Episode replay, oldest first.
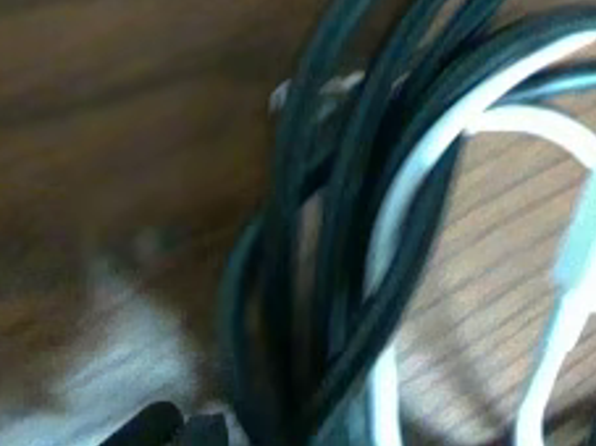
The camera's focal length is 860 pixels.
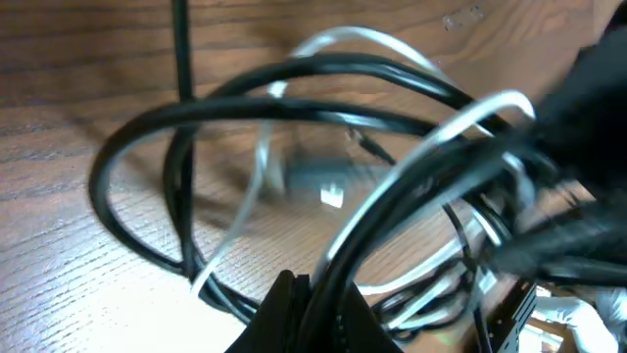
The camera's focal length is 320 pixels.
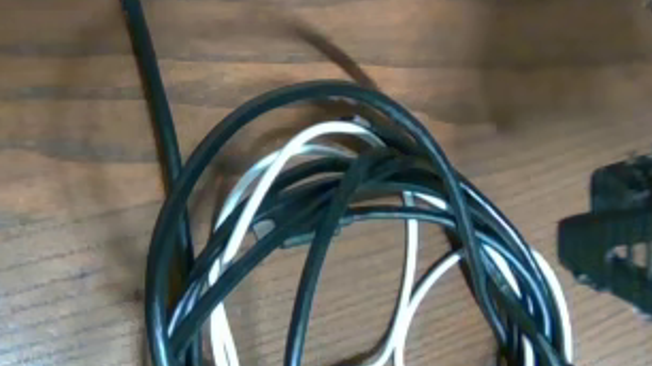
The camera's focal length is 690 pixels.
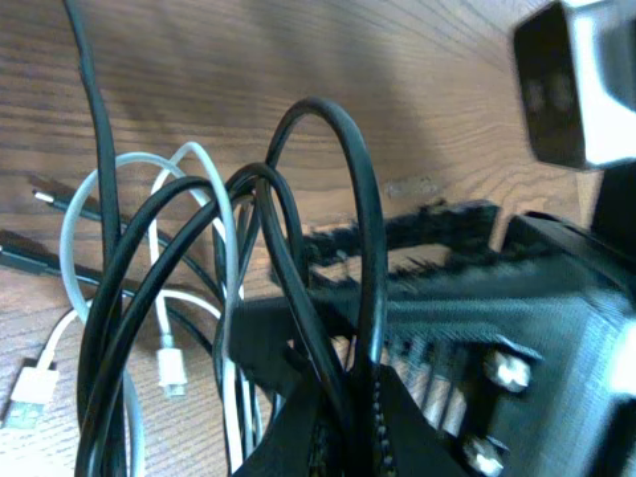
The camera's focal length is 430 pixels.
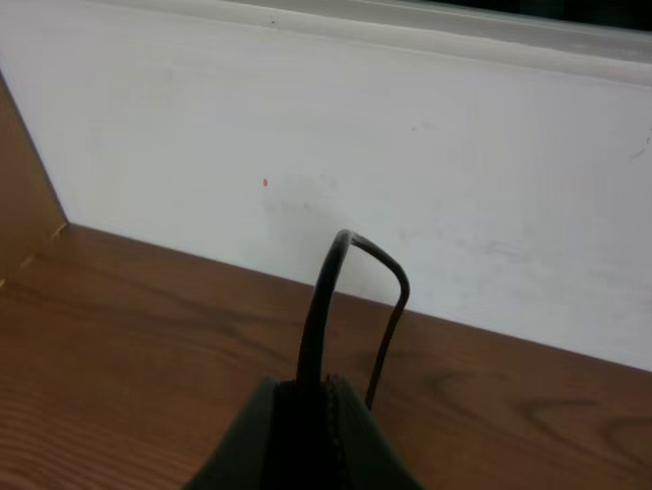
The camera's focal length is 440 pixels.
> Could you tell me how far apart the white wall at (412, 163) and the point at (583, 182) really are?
About 16.6 cm
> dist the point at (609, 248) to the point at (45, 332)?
About 69.0 cm
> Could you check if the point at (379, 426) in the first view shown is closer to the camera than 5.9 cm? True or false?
False
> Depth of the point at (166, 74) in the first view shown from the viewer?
About 11.5 cm
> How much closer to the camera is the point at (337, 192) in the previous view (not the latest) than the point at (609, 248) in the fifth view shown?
14.7 cm
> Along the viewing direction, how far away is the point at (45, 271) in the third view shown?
About 17.7 cm
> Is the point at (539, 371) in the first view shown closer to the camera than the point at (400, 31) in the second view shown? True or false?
True
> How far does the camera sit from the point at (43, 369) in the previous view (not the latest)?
About 20.6 cm
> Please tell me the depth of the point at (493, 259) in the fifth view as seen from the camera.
About 53.5 cm
